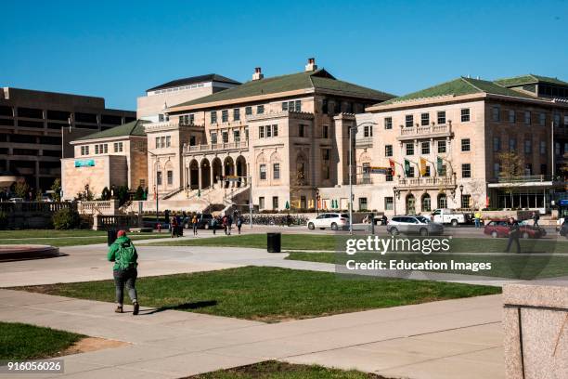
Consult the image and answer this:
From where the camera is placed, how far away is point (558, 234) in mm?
44844

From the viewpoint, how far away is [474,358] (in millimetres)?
13820

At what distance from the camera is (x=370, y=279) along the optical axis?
26344mm

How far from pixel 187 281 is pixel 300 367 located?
14.0m

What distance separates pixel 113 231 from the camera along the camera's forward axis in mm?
44562

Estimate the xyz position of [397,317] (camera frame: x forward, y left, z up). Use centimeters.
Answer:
(1870, -255, -286)

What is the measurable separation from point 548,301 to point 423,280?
1612 centimetres

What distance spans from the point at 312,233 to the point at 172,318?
148 feet

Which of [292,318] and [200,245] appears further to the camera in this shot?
[200,245]

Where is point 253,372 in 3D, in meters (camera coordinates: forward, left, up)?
(13.10, 0.47, -2.88)

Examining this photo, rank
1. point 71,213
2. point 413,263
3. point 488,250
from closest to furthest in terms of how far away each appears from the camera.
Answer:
point 413,263 → point 488,250 → point 71,213

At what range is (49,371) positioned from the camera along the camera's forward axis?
13523 millimetres

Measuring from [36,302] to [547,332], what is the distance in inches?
618

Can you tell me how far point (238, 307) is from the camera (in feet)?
67.6

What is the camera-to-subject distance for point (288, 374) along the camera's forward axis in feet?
41.9

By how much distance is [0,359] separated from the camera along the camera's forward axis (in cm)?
1455

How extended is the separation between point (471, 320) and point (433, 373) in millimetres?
5770

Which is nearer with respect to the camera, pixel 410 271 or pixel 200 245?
pixel 410 271

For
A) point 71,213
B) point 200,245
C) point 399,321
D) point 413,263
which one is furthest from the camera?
point 71,213

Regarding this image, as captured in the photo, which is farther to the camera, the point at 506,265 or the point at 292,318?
the point at 506,265

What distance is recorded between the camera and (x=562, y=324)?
10008 millimetres

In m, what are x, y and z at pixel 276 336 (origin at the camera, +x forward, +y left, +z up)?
(16.44, 0.16, -2.90)

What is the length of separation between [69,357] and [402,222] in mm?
44990
